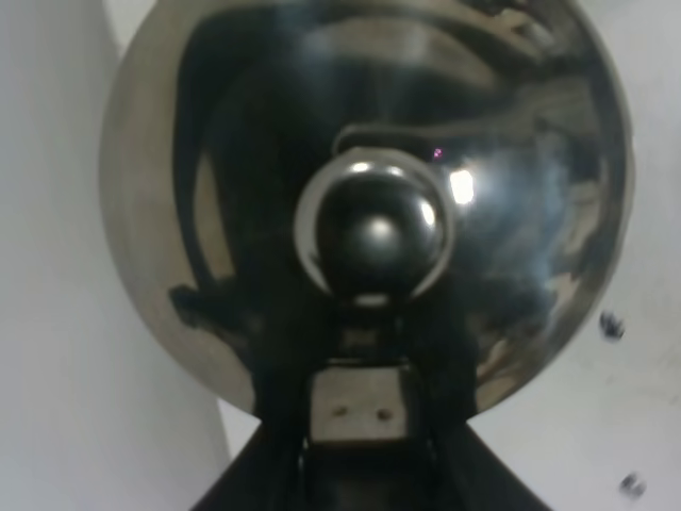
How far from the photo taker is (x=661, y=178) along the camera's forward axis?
21.1 centimetres

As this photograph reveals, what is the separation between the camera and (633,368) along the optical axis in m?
0.238

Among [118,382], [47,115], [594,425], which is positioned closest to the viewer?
[594,425]

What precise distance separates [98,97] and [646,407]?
0.284m

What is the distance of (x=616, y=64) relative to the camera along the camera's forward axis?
8.08 inches

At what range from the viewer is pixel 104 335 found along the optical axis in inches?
13.87

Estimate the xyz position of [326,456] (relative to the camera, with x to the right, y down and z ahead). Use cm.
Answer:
(-0.3, 2.8, 9.4)

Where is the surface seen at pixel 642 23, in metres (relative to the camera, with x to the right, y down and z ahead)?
(0.090, -0.072, 0.198)

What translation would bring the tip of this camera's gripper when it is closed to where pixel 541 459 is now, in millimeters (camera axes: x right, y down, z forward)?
(78, 53, 149)

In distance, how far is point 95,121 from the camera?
326 mm

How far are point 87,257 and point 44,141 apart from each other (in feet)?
0.204

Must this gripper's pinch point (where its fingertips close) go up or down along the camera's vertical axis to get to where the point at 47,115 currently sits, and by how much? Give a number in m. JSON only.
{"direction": "up", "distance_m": 0.098}

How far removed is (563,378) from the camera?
25.4cm

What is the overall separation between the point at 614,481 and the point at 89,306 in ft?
0.862

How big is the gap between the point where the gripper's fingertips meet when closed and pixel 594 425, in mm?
163

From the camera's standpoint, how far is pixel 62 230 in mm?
320

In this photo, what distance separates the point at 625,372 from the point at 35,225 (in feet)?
0.868

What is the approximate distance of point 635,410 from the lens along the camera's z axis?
24.3cm

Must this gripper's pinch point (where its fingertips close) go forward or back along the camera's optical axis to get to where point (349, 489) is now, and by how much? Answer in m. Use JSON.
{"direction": "back", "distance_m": 0.036}

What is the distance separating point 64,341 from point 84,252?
4.7 centimetres

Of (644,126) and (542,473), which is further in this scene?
(542,473)

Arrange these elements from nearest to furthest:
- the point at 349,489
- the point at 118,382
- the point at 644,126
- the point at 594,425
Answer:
1. the point at 349,489
2. the point at 644,126
3. the point at 594,425
4. the point at 118,382

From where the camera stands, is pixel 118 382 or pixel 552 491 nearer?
pixel 552 491

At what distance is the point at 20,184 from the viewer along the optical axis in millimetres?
297

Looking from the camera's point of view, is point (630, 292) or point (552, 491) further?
point (552, 491)

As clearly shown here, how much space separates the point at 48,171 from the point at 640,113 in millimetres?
255

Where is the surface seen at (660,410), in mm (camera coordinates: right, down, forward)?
(115, 55, 238)
